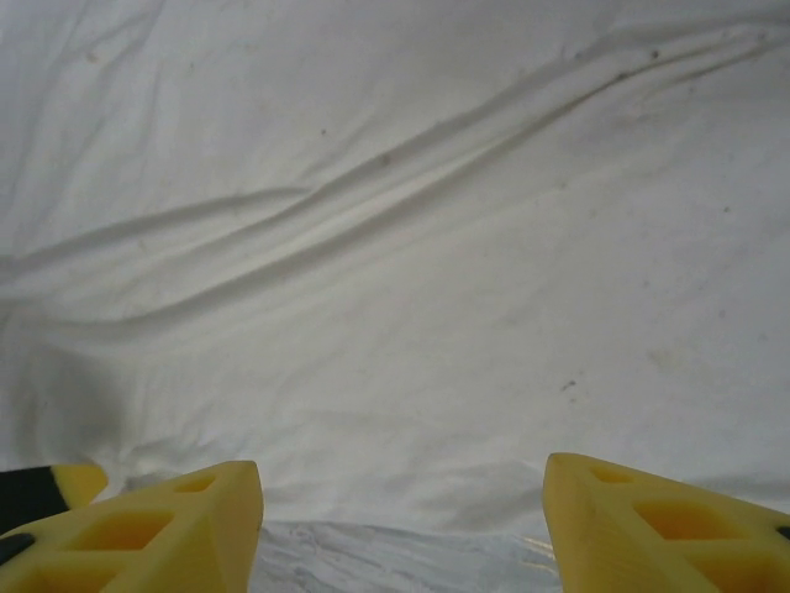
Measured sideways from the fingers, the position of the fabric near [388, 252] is 0.2 in to the left.
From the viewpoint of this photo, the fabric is 9.1 in away.
